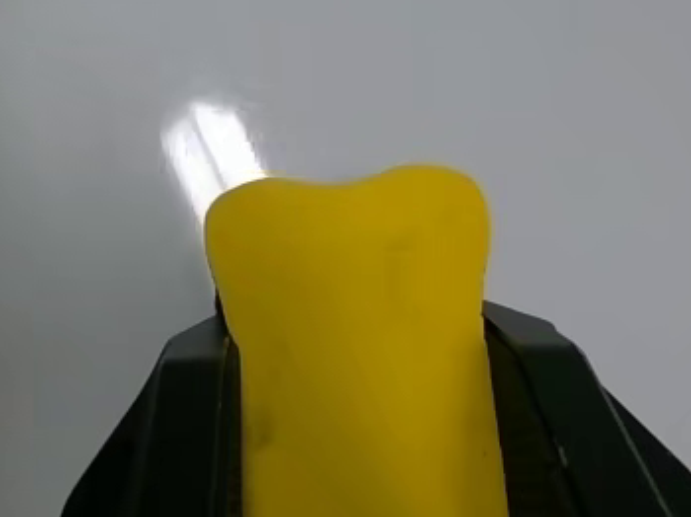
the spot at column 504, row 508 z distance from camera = 7.9 cm.
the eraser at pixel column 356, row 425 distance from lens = 8.2 cm.
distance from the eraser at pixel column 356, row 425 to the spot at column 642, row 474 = 2.8 cm.
